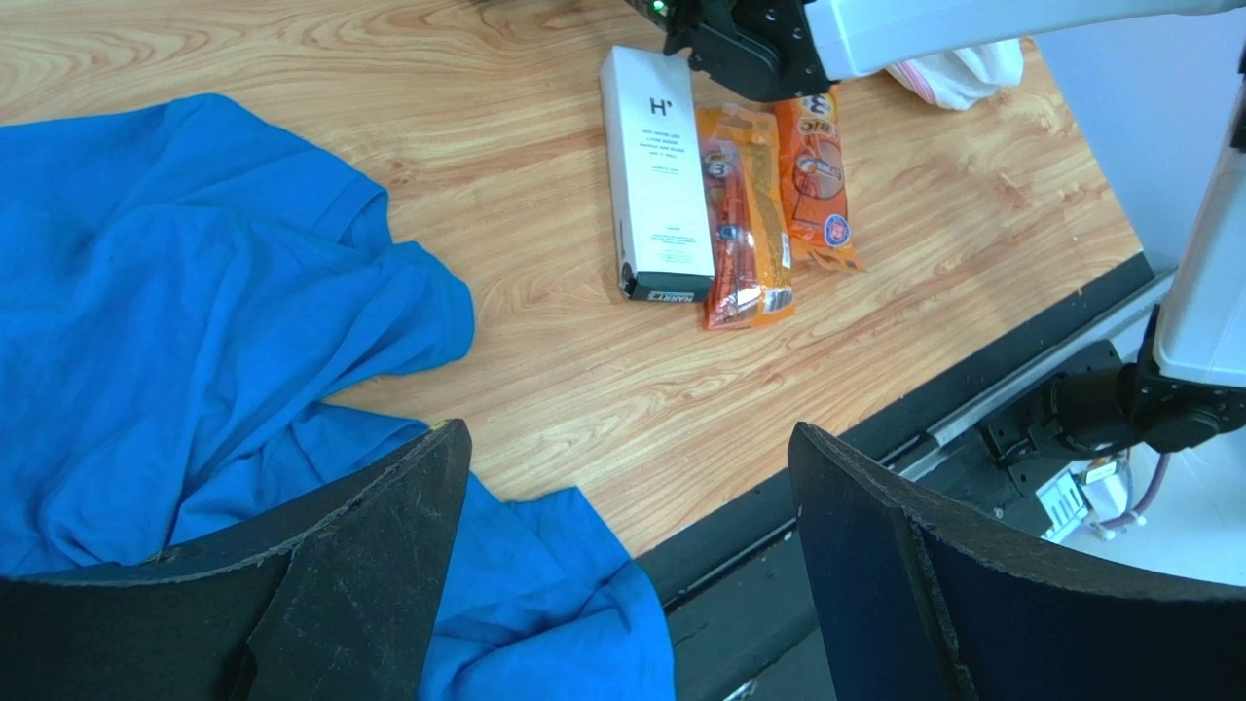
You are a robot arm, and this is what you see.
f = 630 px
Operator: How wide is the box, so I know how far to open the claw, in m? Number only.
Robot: 0.061
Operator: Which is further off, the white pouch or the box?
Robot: white pouch
